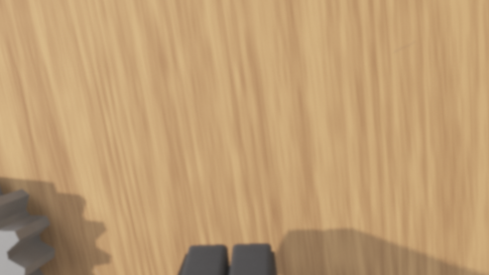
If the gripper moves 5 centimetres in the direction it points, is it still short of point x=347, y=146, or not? No.
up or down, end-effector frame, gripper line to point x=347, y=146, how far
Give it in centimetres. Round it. Up by 2 centimetres.
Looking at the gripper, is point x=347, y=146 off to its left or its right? Right.
